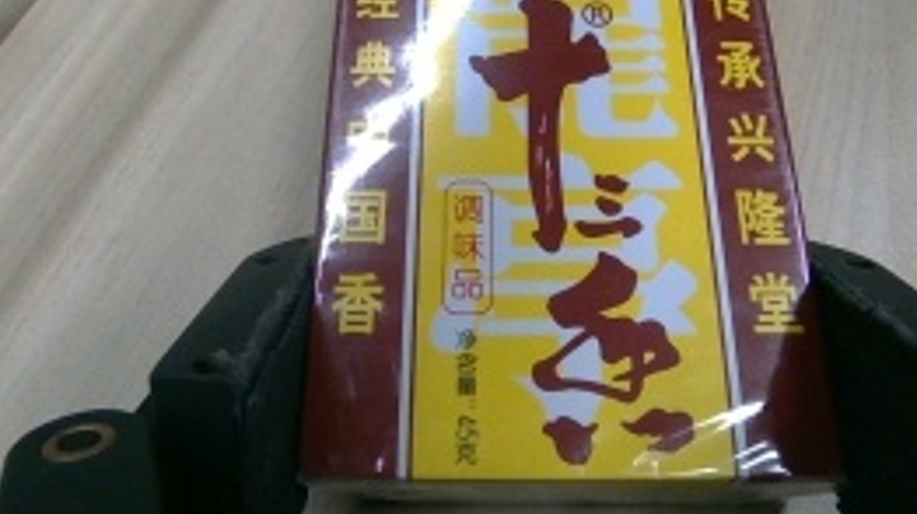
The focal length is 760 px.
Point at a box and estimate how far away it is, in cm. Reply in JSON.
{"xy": [565, 330], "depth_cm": 7.6}
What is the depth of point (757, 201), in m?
0.081
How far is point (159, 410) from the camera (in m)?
0.063
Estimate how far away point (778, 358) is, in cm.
7.5
